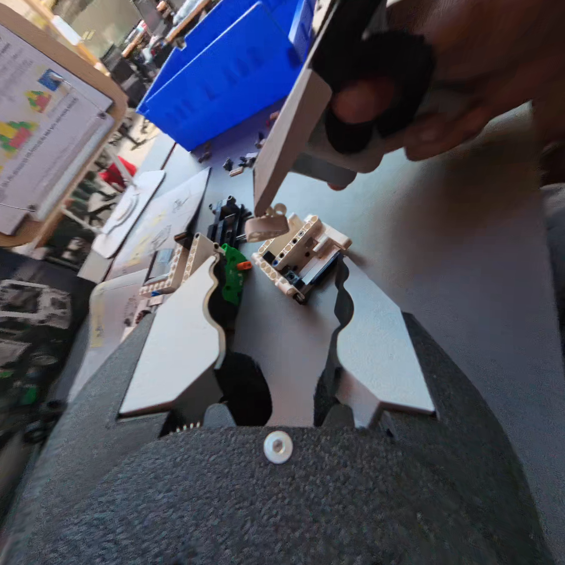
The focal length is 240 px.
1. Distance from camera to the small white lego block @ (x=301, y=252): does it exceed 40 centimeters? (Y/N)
N
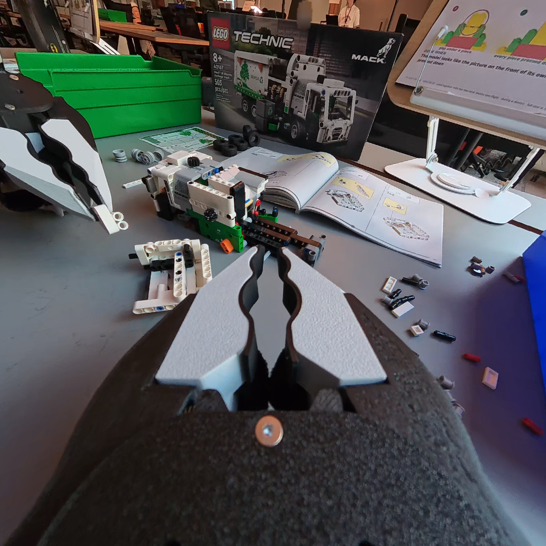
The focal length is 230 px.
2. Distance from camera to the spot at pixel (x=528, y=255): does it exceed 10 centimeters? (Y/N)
Y
